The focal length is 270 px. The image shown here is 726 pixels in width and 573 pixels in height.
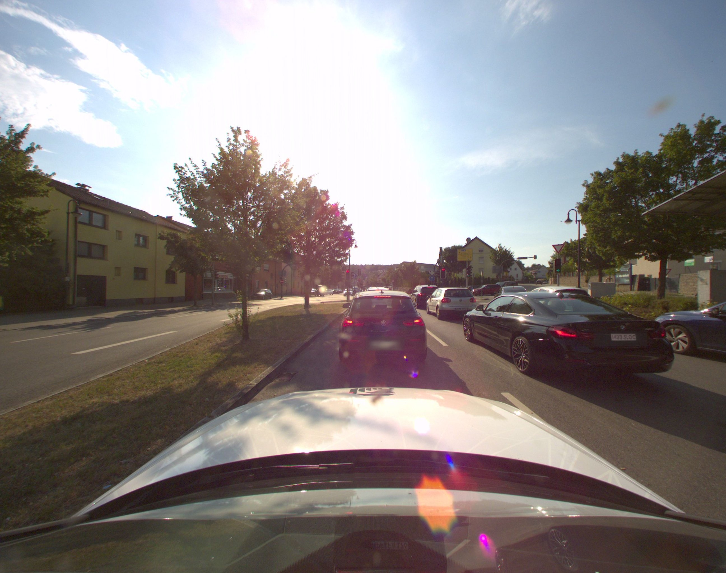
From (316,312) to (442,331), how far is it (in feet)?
27.7

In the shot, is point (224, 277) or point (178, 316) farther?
point (224, 277)

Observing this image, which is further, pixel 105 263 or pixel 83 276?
pixel 105 263

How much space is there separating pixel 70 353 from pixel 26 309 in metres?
15.3

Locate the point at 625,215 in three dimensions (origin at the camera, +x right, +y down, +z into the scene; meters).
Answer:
(12.22, -3.25, 12.87)

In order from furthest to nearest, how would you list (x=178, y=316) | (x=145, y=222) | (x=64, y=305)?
1. (x=145, y=222)
2. (x=64, y=305)
3. (x=178, y=316)

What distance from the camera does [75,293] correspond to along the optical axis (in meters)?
17.5

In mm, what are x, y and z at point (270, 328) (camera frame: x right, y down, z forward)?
(-3254, 1460, 9113)

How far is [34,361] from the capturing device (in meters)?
5.93

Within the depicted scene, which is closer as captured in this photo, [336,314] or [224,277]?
[336,314]

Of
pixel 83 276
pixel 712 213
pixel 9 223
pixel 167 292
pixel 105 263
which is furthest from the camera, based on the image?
pixel 167 292

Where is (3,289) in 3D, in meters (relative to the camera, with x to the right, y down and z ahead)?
(-19.12, 0.23, 14.24)

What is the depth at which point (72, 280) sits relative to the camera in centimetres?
1732

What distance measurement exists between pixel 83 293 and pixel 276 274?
35413 mm

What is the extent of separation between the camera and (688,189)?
349 inches

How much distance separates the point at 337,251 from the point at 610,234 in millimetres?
15033

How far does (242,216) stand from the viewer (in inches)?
235

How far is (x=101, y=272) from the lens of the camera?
19.4 metres

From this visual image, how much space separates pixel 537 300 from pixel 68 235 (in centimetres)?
2544

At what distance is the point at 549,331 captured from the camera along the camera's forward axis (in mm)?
4124

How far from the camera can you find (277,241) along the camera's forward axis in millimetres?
7039

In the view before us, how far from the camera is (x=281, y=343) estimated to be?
6751 millimetres

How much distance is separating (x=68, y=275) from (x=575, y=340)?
84.7 feet
